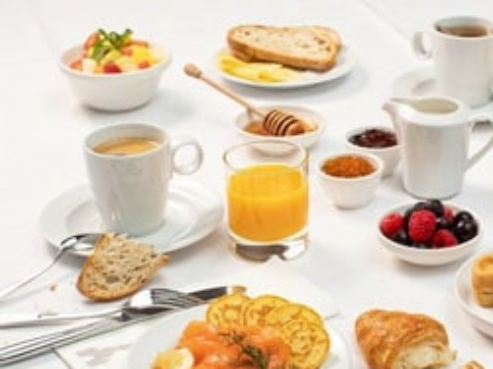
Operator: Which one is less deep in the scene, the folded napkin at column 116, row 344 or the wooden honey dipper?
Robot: folded napkin
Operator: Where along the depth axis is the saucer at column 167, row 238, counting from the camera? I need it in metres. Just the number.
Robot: 1.57
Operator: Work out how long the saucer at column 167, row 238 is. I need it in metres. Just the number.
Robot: 0.16
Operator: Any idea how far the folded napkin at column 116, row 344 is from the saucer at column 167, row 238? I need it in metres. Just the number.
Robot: 0.18
